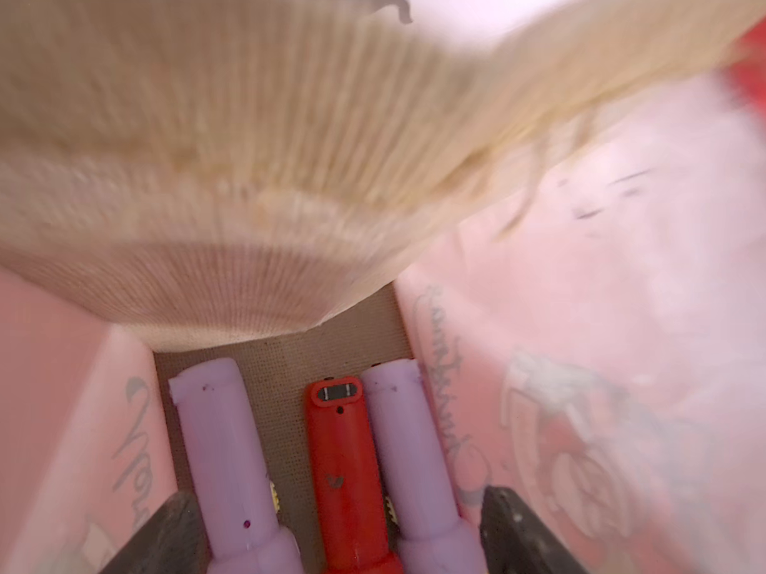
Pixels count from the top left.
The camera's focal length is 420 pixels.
**distance camera the red flashlight at pixel (348,494)
A: 35.0 centimeters B: 21.5 centimeters**
B

**Could you tell me how far to the left or right the red flashlight at pixel (348,494) is from the fingers?**
right 0.7 centimeters

